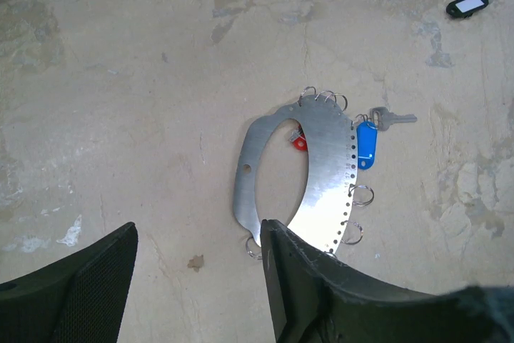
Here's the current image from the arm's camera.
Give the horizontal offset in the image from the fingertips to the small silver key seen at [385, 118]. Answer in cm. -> right 18.4 cm
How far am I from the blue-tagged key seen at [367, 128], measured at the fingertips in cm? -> roughly 23.7 cm
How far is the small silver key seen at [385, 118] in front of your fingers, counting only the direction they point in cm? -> roughly 17.6 cm
